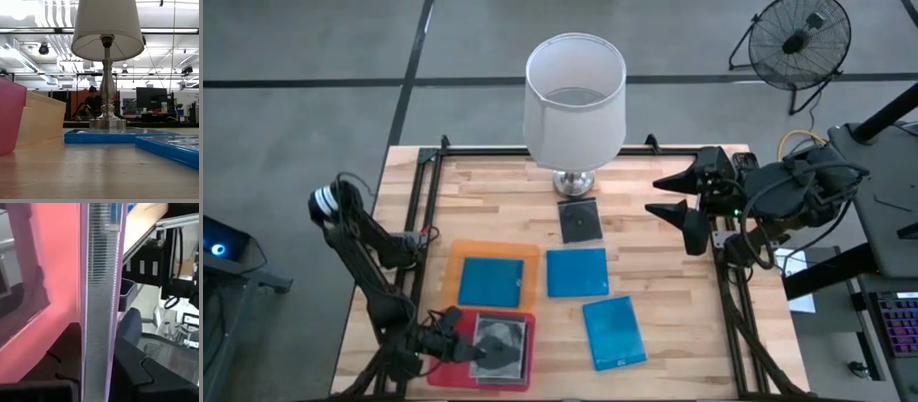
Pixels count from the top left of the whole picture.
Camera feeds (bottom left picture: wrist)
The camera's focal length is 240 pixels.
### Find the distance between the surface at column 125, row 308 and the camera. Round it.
33cm

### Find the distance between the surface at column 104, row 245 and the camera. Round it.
6cm

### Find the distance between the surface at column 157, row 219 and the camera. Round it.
59cm

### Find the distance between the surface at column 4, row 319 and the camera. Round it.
20cm

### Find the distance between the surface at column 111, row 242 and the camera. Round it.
6cm

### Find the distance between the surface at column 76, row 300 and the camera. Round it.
32cm

